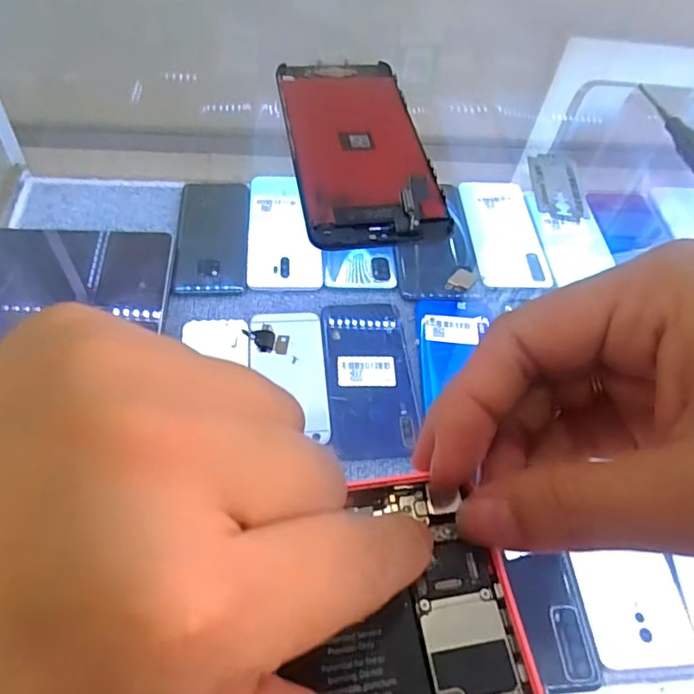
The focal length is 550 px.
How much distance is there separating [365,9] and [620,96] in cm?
72.3

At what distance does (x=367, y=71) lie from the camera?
267 mm

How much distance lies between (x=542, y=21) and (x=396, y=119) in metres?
1.389

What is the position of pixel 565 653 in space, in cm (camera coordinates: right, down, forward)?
(14.6, 20.5, 37.2)

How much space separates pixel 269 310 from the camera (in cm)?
53.1

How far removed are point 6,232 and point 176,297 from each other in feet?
0.690

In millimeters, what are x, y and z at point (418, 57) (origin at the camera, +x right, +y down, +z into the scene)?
(179, -722, 1382)

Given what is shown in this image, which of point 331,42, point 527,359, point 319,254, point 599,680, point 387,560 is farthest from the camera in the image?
point 331,42

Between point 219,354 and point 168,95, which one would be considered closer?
point 219,354

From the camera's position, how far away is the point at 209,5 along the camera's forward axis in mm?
1110

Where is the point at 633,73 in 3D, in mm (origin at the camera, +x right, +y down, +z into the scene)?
(767, -733, 1487)

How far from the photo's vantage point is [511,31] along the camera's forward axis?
136.6cm

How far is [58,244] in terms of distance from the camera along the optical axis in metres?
0.670

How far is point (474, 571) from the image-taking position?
0.136 meters

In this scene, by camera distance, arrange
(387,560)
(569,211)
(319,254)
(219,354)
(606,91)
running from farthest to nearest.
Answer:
(606,91) > (569,211) > (319,254) > (219,354) > (387,560)

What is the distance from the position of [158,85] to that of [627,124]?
121.5 centimetres

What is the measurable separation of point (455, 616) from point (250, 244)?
1.586ft

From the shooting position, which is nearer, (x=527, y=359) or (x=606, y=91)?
(x=527, y=359)

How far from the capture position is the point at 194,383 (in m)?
0.091

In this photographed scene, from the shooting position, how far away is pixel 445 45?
1379 mm

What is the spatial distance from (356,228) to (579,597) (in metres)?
0.331

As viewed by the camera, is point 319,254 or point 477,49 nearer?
point 319,254

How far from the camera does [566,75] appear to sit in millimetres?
1444
